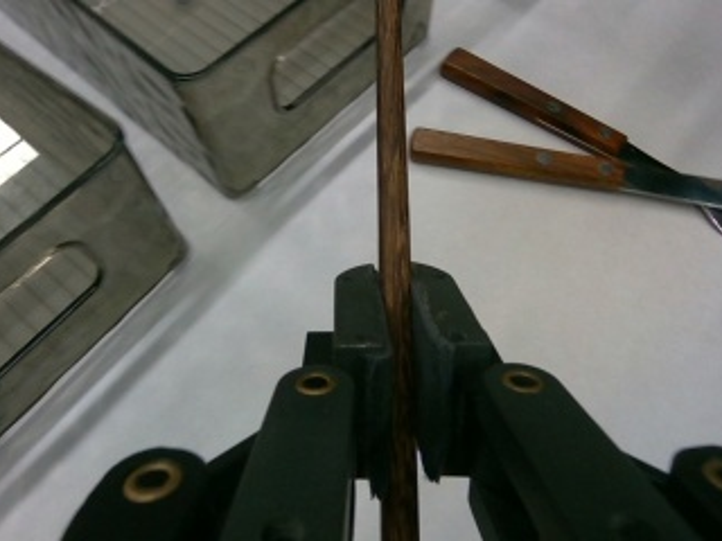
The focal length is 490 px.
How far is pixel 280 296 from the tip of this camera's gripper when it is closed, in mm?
106

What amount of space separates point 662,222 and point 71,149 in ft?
0.923

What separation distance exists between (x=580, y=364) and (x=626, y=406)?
2.2cm

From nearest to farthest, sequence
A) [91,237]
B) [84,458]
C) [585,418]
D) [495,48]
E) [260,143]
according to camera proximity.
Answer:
[585,418], [91,237], [84,458], [260,143], [495,48]

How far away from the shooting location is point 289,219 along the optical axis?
0.227 meters

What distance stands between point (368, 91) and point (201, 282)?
132 millimetres

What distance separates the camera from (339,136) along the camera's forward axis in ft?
0.808

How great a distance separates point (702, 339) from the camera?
0.202 meters

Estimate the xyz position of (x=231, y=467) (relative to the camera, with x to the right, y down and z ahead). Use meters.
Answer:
(-0.017, 0.026, 0.063)

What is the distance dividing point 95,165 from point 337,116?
0.438 feet

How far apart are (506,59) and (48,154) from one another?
24.4cm

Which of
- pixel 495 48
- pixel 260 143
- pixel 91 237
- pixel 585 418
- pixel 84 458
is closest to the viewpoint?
pixel 585 418

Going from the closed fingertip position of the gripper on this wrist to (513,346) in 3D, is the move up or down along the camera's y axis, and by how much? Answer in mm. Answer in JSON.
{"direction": "down", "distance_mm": 23}

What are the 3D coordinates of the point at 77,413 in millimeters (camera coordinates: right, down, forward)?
(-112, 57, 190)

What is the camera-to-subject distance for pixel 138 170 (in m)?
0.165

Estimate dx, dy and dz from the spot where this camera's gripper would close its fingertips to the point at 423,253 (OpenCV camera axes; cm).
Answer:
(2.1, -1.5, 10.5)

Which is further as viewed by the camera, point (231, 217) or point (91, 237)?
point (231, 217)

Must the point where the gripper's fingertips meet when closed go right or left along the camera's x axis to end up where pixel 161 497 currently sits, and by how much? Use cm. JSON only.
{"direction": "left", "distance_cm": 2.9}

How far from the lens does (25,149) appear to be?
24.1 centimetres

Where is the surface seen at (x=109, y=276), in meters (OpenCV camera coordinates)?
(-0.094, 0.002, 0.181)

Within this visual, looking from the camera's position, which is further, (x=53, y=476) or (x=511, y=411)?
(x=53, y=476)

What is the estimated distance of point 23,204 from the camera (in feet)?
0.749

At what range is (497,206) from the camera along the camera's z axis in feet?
0.750

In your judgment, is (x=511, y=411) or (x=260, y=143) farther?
(x=260, y=143)

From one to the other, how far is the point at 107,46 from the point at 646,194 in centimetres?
23.9

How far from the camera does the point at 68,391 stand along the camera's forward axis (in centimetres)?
19.4

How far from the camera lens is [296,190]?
233 mm
